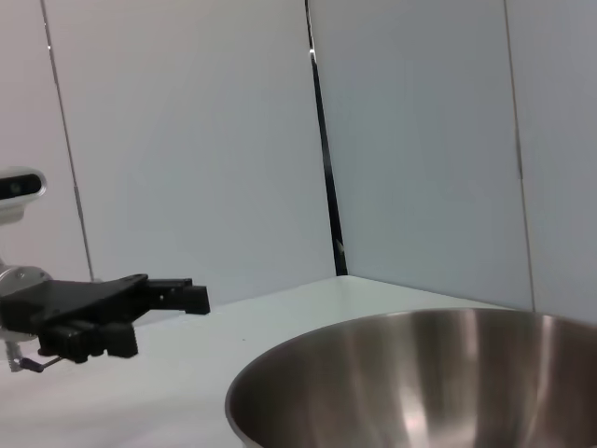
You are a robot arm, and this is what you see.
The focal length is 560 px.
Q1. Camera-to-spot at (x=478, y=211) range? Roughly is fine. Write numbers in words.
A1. Seventy centimetres.

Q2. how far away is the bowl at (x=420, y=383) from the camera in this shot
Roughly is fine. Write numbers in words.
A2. Thirty-eight centimetres.

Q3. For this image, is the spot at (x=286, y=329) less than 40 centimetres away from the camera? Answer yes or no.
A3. No.

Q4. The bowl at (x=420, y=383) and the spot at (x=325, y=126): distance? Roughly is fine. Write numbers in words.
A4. Sixty-five centimetres.

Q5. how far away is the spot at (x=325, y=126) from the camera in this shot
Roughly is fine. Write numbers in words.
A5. Ninety-seven centimetres.

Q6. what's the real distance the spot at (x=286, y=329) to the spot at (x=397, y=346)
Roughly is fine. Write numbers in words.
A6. Thirty-five centimetres.

